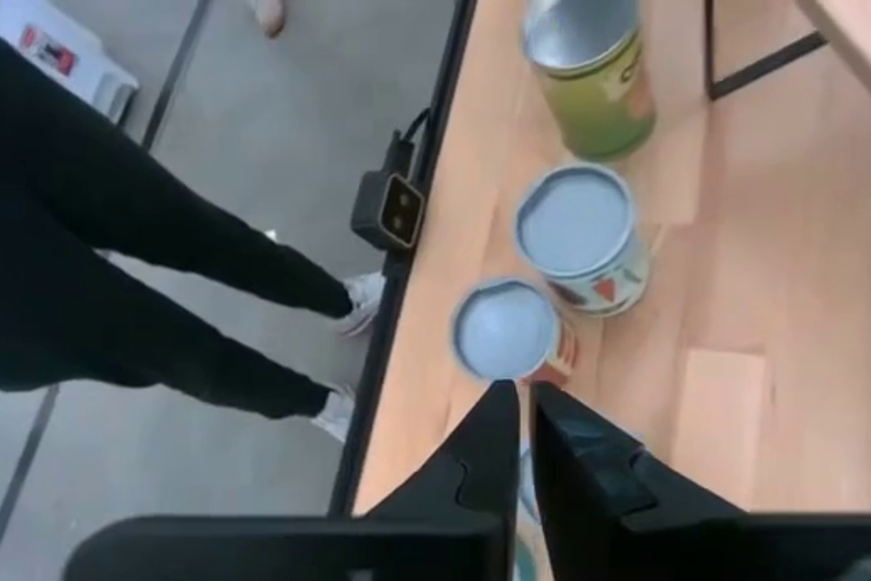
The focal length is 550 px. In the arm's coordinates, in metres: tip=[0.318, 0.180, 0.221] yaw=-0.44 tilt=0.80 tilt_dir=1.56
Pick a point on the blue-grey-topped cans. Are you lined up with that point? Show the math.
Blue-grey-topped cans: at (506, 329)
Spot straight below the gripper: (655, 469)
Error right in the image ~ -0.068 m
Error up in the image ~ 0.075 m
Image right, in the arm's axes = (cos(yaw), sin(yaw)) = (cos(-0.44), sin(-0.44)) = (0.905, -0.426)
Image up, in the arm's axes = (-sin(yaw), cos(yaw)) = (0.426, 0.905)
Move = error right * image right + error up * image up = -0.068 * (0.905, -0.426) + 0.075 * (0.426, 0.905) = (-0.030, 0.097) m
Target = tip + move = (0.318, 0.180) + (-0.030, 0.097) = (0.288, 0.277) m
Distance to move = sqrt((-0.030)**2 + 0.097**2) = 0.102 m
Lined up (within 0.02 m)? 0.102 >= 0.02, so no
